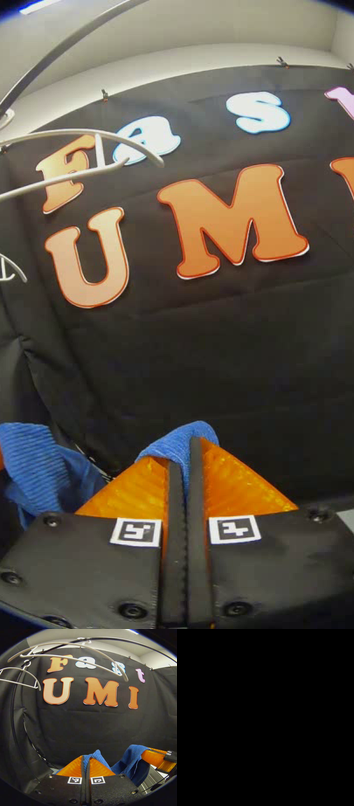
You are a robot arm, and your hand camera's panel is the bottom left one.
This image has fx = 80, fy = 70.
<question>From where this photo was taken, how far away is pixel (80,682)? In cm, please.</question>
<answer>70.9 centimetres</answer>
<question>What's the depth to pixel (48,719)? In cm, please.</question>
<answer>75.1 centimetres</answer>
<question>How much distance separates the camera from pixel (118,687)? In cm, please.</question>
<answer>77.7 centimetres</answer>
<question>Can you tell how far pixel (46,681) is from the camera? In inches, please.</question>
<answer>25.9 inches</answer>
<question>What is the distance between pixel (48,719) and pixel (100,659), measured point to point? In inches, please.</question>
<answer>39.8 inches</answer>
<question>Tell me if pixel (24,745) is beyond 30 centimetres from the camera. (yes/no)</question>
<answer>yes</answer>
